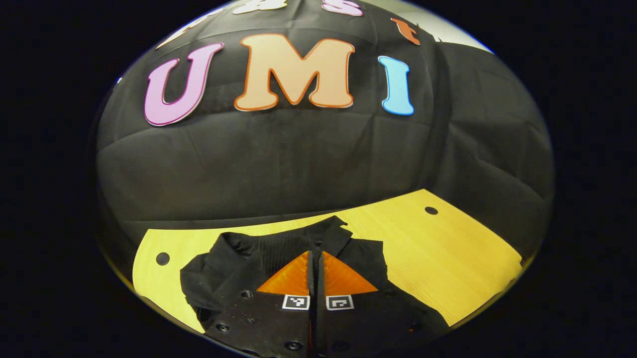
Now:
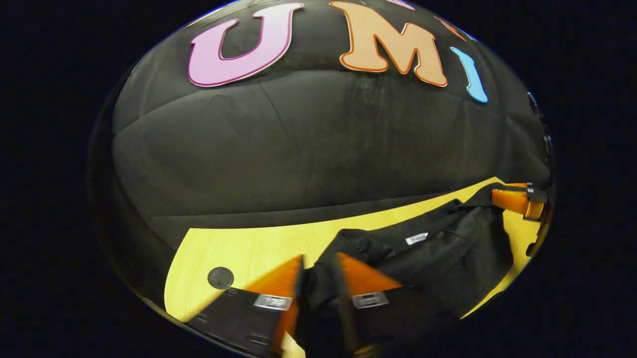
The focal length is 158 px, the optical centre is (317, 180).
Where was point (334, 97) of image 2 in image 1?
[233, 135]
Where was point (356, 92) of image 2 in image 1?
[250, 128]
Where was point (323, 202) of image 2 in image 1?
[236, 215]
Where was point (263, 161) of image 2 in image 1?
[190, 183]
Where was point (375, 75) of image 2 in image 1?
[267, 111]
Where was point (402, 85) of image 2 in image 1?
[295, 115]
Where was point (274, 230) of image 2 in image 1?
[196, 233]
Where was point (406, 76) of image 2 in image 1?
[299, 105]
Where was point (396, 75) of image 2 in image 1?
[289, 106]
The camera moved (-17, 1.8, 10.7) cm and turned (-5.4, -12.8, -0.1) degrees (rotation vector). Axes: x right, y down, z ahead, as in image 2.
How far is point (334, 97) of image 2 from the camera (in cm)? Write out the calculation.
Match in image 1: (233, 135)
Lens distortion: too large to triangulate
Estimated depth: about 27.3 cm
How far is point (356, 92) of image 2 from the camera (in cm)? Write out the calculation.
Match in image 1: (250, 128)
Lens distortion: too large to triangulate
Estimated depth: about 26.9 cm
